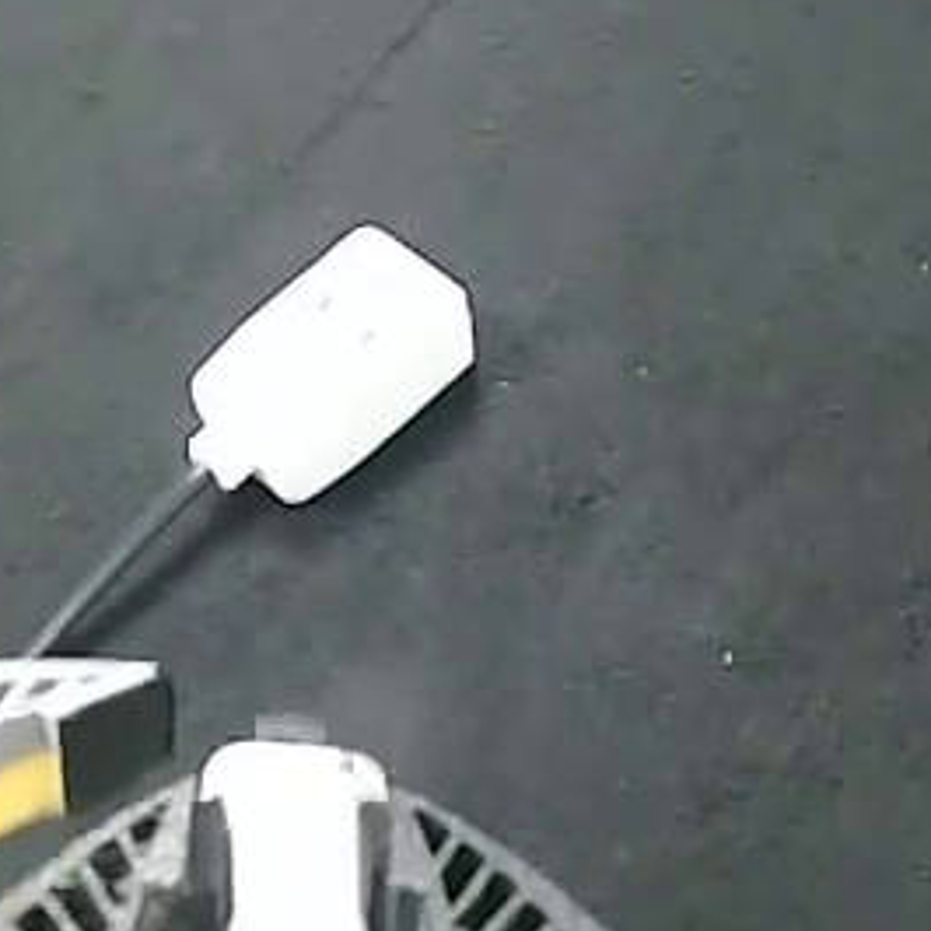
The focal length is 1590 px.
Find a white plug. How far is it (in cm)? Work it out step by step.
Pixel: (351, 348)
Endpoints: (210, 472), (442, 269)
Span in the image = sqrt((442 - 210)**2 + (472 - 269)**2) = 308 px
Actual span ~ 5.6 cm
Depth = focal length * actual span / span in the image = 1590 * 5.6 / 308 = 28.9 cm
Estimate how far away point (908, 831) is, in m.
0.248
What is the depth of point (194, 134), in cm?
33.5
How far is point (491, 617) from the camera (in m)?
0.276
